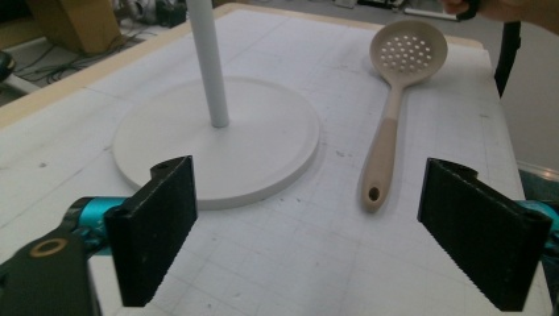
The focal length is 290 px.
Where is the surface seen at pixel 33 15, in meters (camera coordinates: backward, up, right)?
(-1.918, 0.965, -1.658)

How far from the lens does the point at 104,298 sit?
18.3cm

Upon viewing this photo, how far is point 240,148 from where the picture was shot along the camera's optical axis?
276 millimetres

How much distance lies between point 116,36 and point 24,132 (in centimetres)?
210.7

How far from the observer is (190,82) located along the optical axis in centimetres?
36.7

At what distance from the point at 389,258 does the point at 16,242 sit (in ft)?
0.90

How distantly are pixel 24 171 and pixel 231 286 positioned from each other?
0.754ft

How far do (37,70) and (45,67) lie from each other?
0.05 metres

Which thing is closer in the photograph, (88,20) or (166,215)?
(166,215)

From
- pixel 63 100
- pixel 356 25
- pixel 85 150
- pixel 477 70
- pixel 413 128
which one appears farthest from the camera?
pixel 356 25

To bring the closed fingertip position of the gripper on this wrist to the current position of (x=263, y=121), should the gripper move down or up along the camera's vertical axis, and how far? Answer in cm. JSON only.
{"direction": "up", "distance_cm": 4.7}

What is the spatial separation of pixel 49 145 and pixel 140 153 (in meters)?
0.11

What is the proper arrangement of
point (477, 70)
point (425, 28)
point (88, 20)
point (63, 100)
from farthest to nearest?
point (88, 20)
point (477, 70)
point (425, 28)
point (63, 100)

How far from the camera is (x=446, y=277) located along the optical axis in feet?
0.65

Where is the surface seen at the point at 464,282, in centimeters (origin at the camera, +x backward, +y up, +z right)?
(-19.6, -8.6, 12.8)

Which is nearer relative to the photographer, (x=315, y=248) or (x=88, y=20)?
(x=315, y=248)

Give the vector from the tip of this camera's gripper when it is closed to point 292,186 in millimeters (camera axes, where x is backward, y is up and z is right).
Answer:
(-143, -18, 1)

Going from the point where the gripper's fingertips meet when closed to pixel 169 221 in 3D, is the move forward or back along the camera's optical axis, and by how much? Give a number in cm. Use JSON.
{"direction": "back", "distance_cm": 3.3}

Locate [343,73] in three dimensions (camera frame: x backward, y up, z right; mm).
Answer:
(-424, 126, 94)

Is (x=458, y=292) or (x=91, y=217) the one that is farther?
(x=458, y=292)

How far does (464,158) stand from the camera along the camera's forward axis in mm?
290

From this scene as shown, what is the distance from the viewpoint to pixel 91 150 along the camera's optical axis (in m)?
0.29

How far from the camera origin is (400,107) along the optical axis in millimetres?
350

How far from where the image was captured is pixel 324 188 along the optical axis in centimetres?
25.6

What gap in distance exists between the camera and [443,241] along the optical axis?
89 millimetres

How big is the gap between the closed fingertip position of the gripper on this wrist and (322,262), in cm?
11.6

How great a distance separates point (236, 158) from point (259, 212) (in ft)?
0.19
